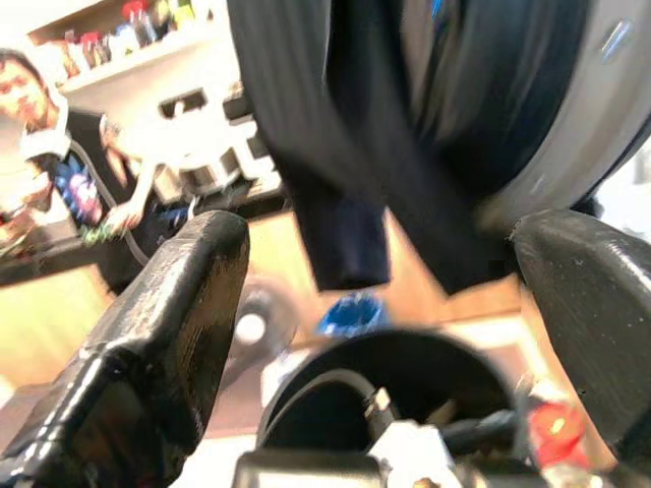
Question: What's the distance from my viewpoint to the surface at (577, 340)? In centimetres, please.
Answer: 7.9 cm

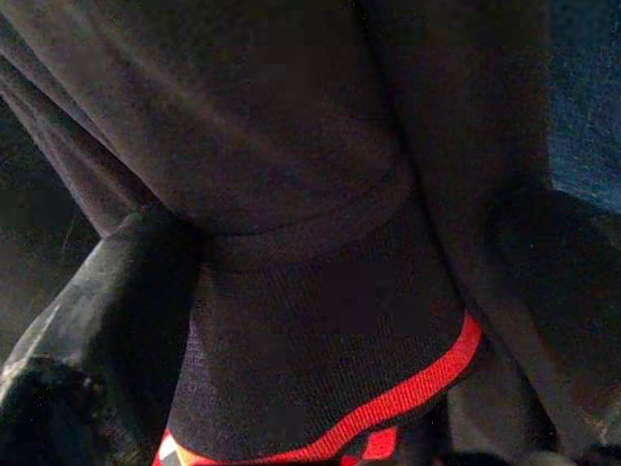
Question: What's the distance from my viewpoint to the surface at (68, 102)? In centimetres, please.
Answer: 8.0 cm

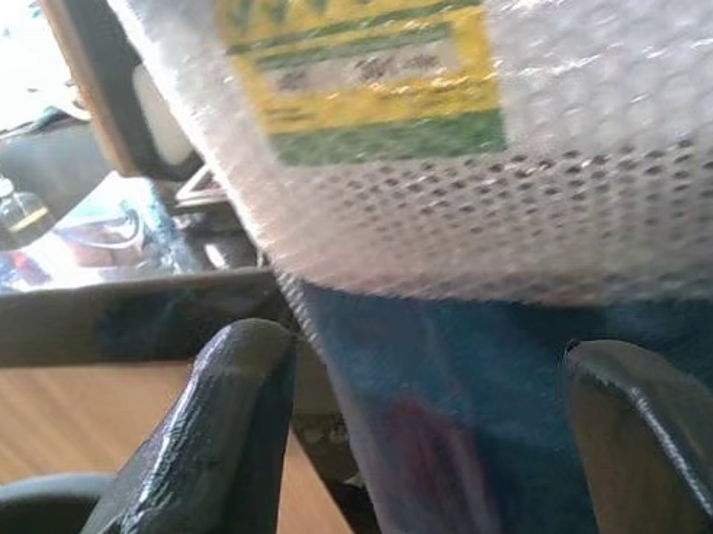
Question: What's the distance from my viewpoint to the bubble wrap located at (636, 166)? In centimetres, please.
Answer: 16.7 cm

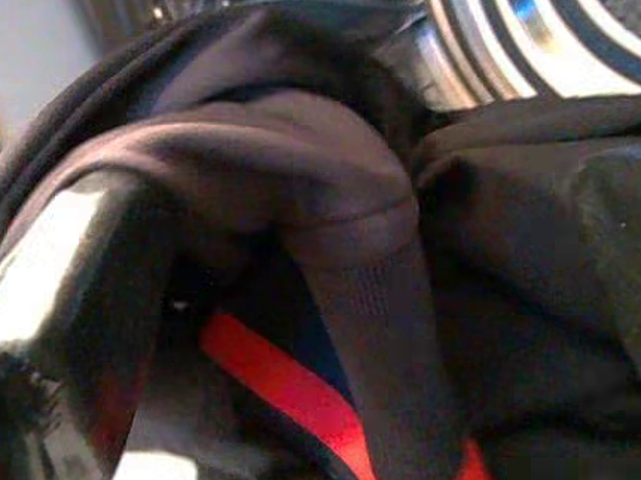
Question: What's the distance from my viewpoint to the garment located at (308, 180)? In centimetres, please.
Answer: 9.0 cm

